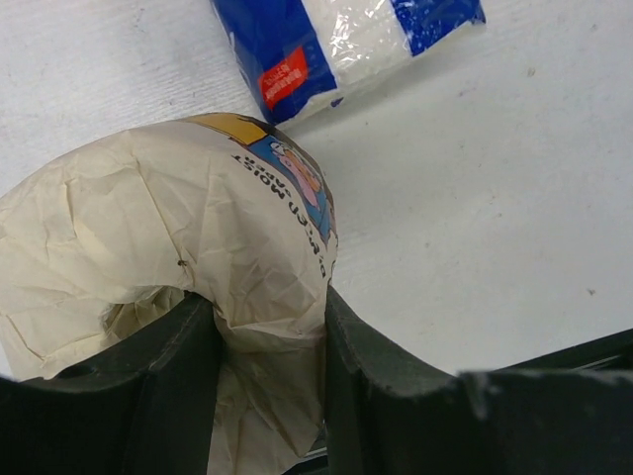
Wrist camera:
how far away is point x=74, y=254 from the camera in this shot 113mm
how far is it point x=273, y=267 to point x=54, y=295 65mm
Distance of point x=95, y=237 relative to point x=484, y=113? 244mm
Any idea how far point x=74, y=254 is from point x=587, y=244? 314mm
Depth to point x=95, y=237, please. 111mm
